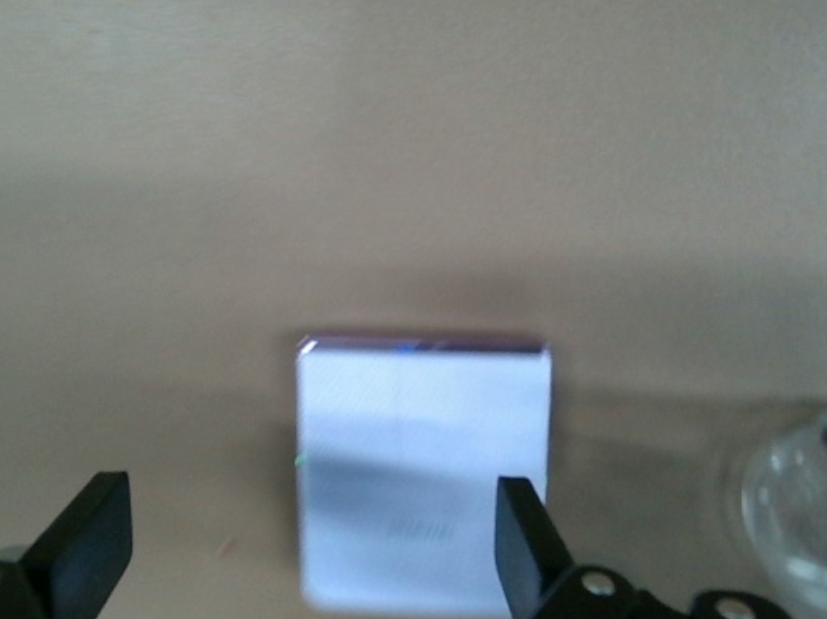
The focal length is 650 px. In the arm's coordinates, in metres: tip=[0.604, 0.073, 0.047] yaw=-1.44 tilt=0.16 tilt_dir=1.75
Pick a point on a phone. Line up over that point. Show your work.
Phone: at (412, 422)
Spot straight below the gripper: (342, 442)
Offset right in the image: about 0.021 m
Offset up in the image: about 0.007 m
Image right, in the arm's axes = (cos(yaw), sin(yaw)) = (cos(-1.44), sin(-1.44)) = (0.130, -0.991)
Image up, in the arm's axes = (-sin(yaw), cos(yaw)) = (0.991, 0.130)
Move = offset right * image right + offset up * image up = 0.021 * (0.130, -0.991) + 0.007 * (0.991, 0.130) = (0.010, -0.020) m
Goal = tip + move = (0.604, 0.073) + (0.010, -0.020) = (0.614, 0.053) m
Length of the move = sqrt(0.010^2 + (-0.020)^2) = 0.022 m
Lined up before the move (within 0.02 m)? 0.022 >= 0.02, so no
